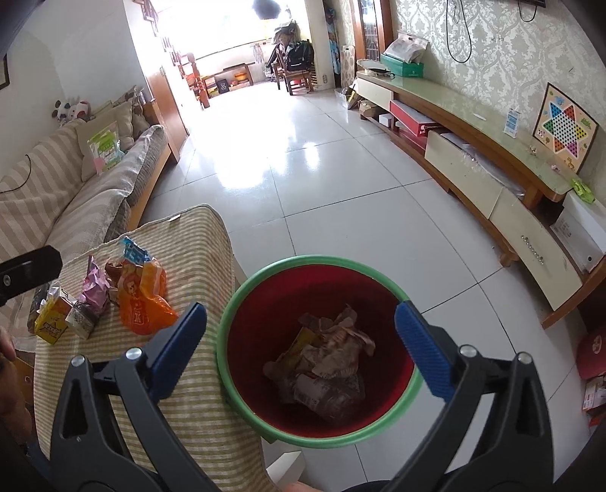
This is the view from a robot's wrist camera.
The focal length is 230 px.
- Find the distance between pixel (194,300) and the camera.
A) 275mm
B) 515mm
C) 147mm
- A
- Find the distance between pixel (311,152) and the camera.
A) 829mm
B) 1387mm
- B
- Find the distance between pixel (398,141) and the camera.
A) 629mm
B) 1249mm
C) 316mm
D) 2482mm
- B
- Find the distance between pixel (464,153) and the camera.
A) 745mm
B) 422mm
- A
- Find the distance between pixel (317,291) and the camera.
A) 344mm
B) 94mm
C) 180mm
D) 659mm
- A
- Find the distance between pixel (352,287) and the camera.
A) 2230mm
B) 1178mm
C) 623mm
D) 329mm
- D
